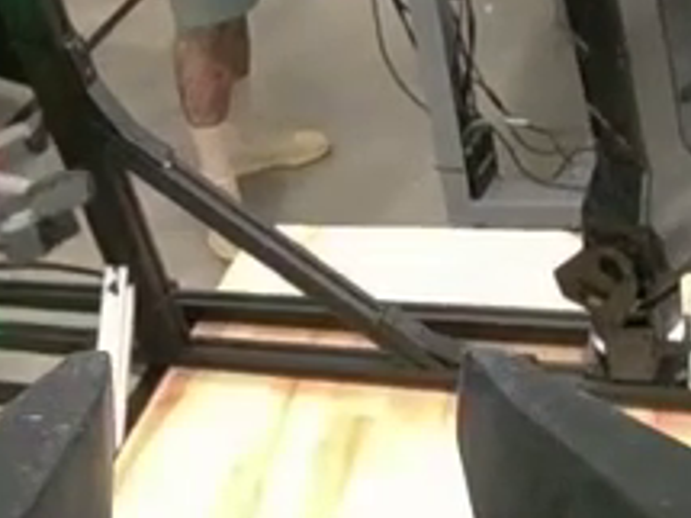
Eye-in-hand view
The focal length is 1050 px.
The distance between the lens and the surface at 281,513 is 29 in.
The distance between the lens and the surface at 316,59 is 123 in.
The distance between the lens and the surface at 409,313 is 33 in.
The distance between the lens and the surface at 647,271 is 27 in.
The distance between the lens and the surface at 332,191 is 100 in.
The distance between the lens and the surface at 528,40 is 98 in.
